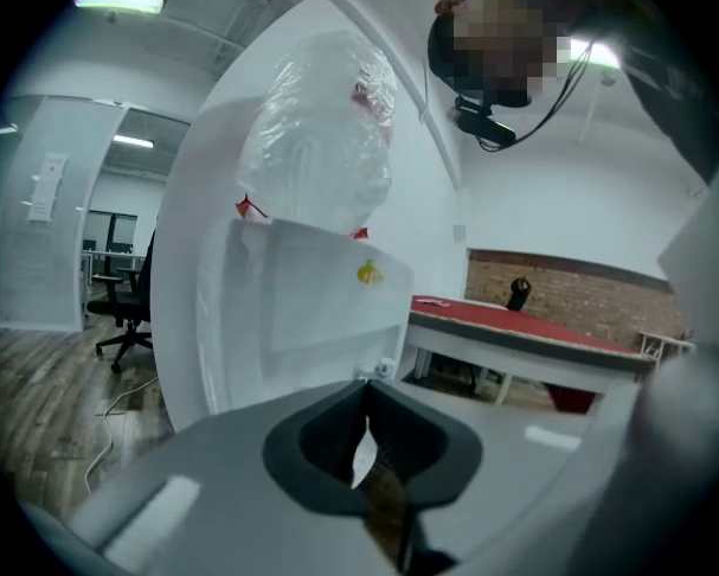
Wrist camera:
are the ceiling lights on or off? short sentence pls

The ceiling lights are on.

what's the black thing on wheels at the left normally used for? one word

Sitting

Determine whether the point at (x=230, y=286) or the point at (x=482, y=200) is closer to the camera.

The point at (x=230, y=286)

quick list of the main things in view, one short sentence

There's a black gripper, a white container with a clear plastic bag, a red-topped table, an office chair, a brick wall and a person wearing a head-mounted device.

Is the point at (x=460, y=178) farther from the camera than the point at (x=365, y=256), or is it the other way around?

The point at (x=460, y=178)

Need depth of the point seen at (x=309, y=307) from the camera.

~0.142 metres

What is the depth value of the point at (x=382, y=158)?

~0.239 metres

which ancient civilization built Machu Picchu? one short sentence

Machu Picchu was built by the Inca.

